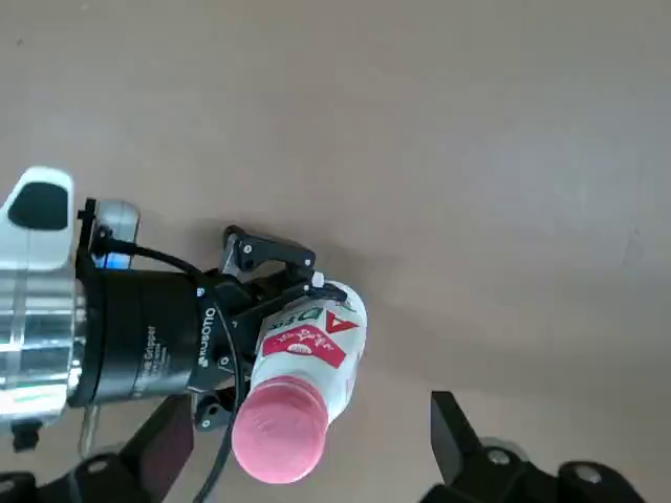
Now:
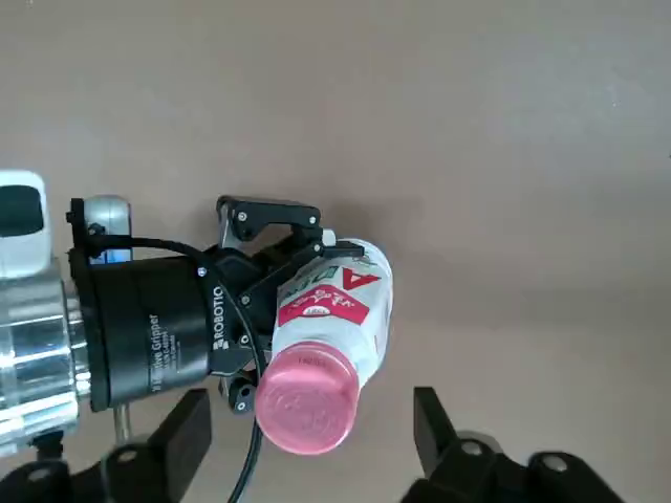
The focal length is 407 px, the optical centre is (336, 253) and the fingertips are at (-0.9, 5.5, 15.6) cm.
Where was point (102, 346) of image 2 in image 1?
[100, 346]
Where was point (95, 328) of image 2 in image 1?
[98, 328]
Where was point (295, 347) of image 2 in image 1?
[276, 379]
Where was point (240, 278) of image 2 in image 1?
[232, 303]
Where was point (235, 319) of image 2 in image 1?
[219, 340]
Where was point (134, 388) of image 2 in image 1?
[118, 391]
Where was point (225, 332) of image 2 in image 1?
[208, 351]
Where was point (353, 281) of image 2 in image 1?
[335, 325]
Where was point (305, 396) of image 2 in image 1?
[279, 427]
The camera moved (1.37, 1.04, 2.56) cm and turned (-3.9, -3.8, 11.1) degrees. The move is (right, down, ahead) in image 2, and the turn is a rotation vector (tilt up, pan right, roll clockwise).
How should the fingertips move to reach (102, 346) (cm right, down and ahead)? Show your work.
In image 1: (100, 346)
Lens distortion: small
Corrected for the turn = (100, 346) rotated by (3.9, 3.8, -11.1) degrees = (156, 354)
Disparity in x = 156 - 102 = 54 px
Pixels from centre = 156 - 336 = -180 px
Depth = (focal length * move right - pixels from centre * move ahead) / disparity = (407 * 1.37 - (-180) * 2.56) / 54 = (557.59 - (-460.8)) / 54 = 1018.39 / 54 = 18.9 cm
Right of the camera ~ -11.0 cm
Down from the camera ~ 4.4 cm
From the fingertips = (right, down, depth) - fingertips = (-11.0, 4.4, 18.9) - (-0.9, 5.5, 15.6) = (-10.1, -1.1, 3.3) cm
Between the fingers? no
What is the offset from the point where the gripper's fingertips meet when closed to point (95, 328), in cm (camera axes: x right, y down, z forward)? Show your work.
In image 1: (98, 328)
Lens distortion: small
Corrected for the turn = (98, 328) rotated by (3.9, 3.8, -11.1) degrees = (151, 337)
Disparity in x = 151 - 95 = 56 px
Pixels from centre = 151 - 336 = -185 px
Depth = (focal length * move right - pixels from centre * move ahead) / disparity = (407 * 1.37 - (-185) * 2.56) / 56 = (557.59 - (-473.6)) / 56 = 1031.19 / 56 = 18.4 cm
Right of the camera = (x - centre x) * depth / focal length = (95 - 336) * 18.4 / 407 = -10.9 cm
Down from the camera = (y - centre y) * depth / focal length = (328 - 253) * 18.4 / 407 = 3.4 cm
From the fingertips = (right, down, depth) - fingertips = (-10.9, 3.4, 18.4) - (-0.9, 5.5, 15.6) = (-10.0, -2.1, 2.8) cm
Between the fingers? no
